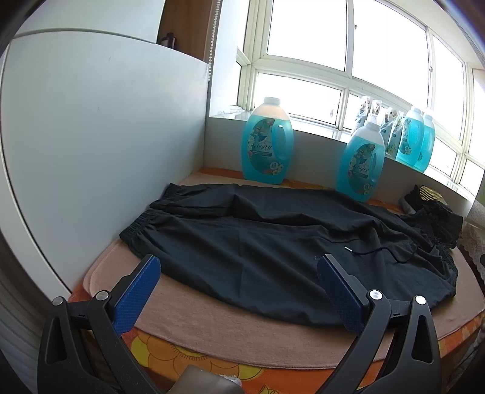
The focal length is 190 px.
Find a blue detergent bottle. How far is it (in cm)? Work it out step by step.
Position in the image: (266, 145)
Opposite edges: (242, 137), (293, 143)
Size in the image = sqrt((293 - 242)**2 + (143 - 137)**2) = 51 px
Physical size ~ 15.7 cm
Distance from the camera = focal length * physical size / size in the image = 190 * 15.7 / 51 = 58.5 cm
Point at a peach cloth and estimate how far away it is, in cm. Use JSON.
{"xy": [177, 313], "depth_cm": 20.1}
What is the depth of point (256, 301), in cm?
22.2
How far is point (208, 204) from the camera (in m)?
0.384
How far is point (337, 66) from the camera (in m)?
0.892
